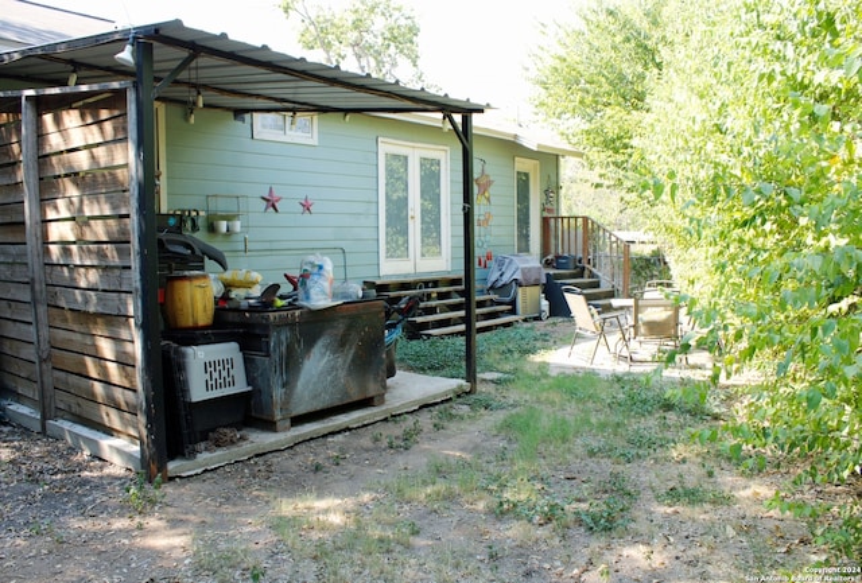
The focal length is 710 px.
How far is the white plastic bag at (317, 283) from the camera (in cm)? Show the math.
Opposite edges: (315, 254), (315, 306)
Physical span ≈ 37.5 cm
Span in the image = 306 - 254 = 52 px
Distance from the camera = focal length × physical span / span in the image = 710 × 37.5 / 52 = 512.0 cm
